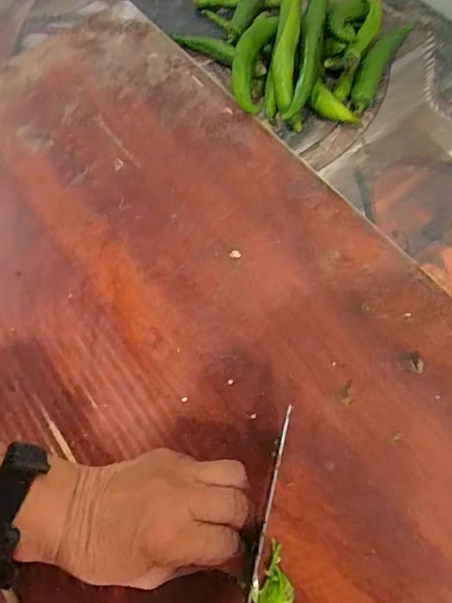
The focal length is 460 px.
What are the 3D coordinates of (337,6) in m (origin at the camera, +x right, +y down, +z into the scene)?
(0.129, -0.342, 0.531)

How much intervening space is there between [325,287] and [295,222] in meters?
0.07

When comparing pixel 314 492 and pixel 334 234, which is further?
pixel 334 234

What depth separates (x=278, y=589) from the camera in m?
0.30

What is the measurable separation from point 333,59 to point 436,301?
0.30 m

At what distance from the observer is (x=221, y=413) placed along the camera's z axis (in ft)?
1.18

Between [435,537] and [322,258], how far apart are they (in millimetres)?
232

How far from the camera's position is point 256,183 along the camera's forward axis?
463mm

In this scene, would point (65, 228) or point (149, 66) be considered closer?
point (65, 228)

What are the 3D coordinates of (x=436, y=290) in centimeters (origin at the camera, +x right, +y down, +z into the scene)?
(18.5, -1.0, 40.2)

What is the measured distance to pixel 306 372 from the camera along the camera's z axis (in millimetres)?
369

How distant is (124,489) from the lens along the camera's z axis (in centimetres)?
27.6

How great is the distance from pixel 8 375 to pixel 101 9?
48.9 cm

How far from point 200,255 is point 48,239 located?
0.15 metres

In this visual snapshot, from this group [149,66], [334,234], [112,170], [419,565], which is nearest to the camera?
[419,565]

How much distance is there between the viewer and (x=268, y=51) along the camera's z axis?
529 millimetres

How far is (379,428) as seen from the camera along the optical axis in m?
0.35

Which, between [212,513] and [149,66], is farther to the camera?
[149,66]

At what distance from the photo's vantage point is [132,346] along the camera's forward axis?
0.39 meters

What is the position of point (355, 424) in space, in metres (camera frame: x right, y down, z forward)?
(0.099, 0.094, 0.350)

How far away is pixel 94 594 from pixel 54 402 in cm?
14.0

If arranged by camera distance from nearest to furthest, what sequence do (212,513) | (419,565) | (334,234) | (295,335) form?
(212,513), (419,565), (295,335), (334,234)

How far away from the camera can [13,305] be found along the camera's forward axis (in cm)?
40.9
